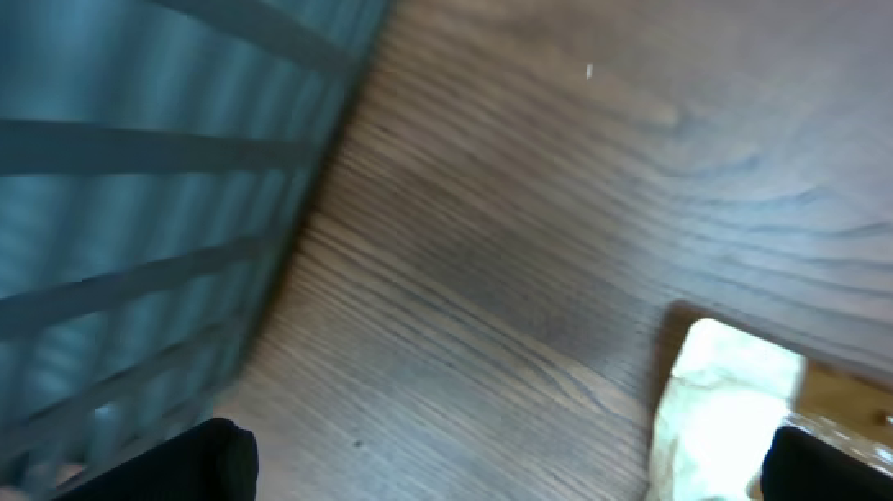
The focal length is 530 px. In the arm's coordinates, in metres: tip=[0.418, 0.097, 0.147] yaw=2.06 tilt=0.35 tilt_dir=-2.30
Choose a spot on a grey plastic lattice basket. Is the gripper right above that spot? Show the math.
Grey plastic lattice basket: pixel (105, 67)
Spot straight below the gripper: (542, 293)
Offset right in the image: about -0.109 m
Offset up in the image: about 0.077 m
Image right, in the arm's axes = (cos(yaw), sin(yaw)) = (cos(2.06), sin(2.06)) = (-0.470, 0.883)
Image up, in the arm's axes = (-sin(yaw), cos(yaw)) = (-0.883, -0.470)
Move = offset right * image right + offset up * image up = -0.109 * (-0.470, 0.883) + 0.077 * (-0.883, -0.470) = (-0.017, -0.132) m
Goal = tip + move = (0.418, 0.097) + (-0.017, -0.132) = (0.401, -0.035) m
Distance to move = sqrt((-0.017)^2 + (-0.132)^2) = 0.133 m
Lined up (within 0.02 m)? 0.133 >= 0.02, so no
